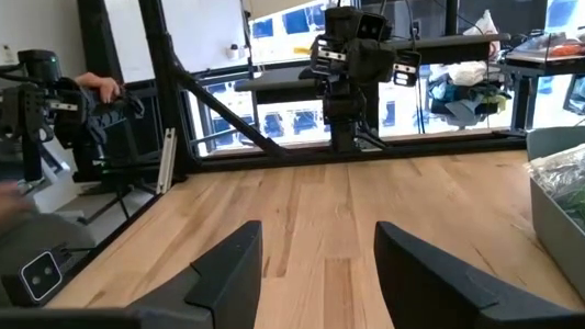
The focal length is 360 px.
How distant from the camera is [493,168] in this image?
25.04 inches

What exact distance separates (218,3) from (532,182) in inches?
125.16

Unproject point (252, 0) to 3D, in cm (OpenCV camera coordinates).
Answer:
(-36.4, -150.7, 328.7)

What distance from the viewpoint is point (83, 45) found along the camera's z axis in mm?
2746

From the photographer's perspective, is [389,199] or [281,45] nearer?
[389,199]

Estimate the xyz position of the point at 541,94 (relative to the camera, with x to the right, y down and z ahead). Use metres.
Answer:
(1.949, -0.545, 2.796)

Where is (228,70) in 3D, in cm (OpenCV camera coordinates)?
(-58.7, -86.3, 328.0)

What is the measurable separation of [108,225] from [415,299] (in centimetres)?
59.6

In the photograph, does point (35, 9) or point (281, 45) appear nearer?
point (35, 9)

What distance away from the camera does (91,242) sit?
51.5 centimetres

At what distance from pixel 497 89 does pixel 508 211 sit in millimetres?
2707

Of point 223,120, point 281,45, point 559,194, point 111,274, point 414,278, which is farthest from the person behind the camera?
point 281,45

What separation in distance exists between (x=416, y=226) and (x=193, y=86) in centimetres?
52.4

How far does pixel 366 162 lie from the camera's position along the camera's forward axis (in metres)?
0.734

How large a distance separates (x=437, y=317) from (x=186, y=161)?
0.771 metres

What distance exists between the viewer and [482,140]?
74.0 centimetres

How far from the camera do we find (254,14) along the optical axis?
3324mm

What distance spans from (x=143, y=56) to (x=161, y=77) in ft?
7.308

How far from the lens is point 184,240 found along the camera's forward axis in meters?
0.501

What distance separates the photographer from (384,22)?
58.2cm

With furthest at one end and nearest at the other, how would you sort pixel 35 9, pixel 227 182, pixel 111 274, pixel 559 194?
pixel 35 9
pixel 227 182
pixel 111 274
pixel 559 194

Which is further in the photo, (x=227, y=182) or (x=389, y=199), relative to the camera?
(x=227, y=182)

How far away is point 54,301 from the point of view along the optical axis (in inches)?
15.59
